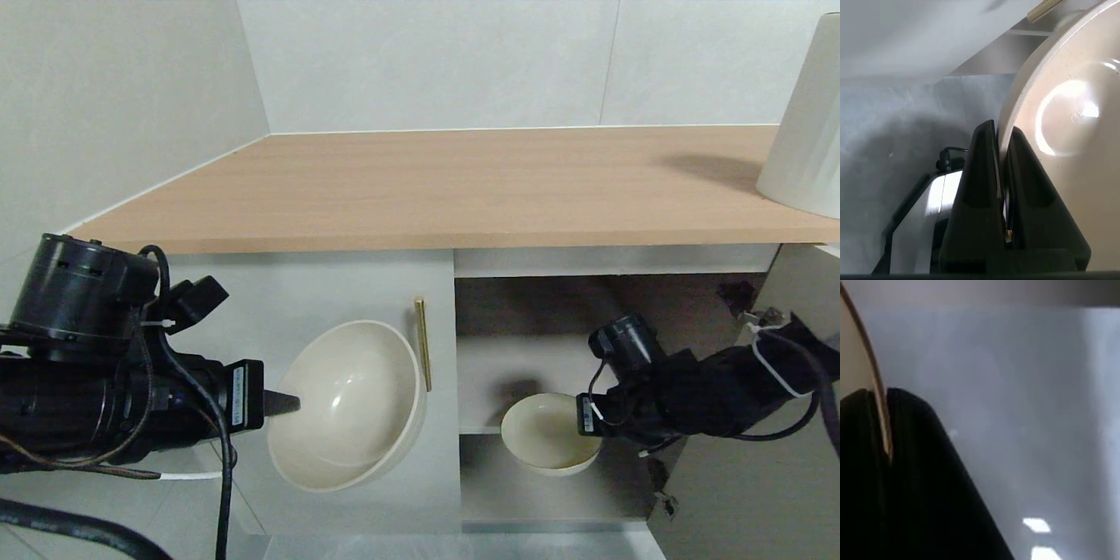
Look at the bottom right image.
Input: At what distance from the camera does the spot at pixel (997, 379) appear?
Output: 25.5 inches
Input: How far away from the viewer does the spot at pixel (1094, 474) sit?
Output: 26.5 inches
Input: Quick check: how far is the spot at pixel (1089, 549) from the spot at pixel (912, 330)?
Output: 12.8 inches
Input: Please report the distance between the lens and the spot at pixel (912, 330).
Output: 24.7 inches
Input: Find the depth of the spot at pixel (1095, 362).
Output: 25.9 inches
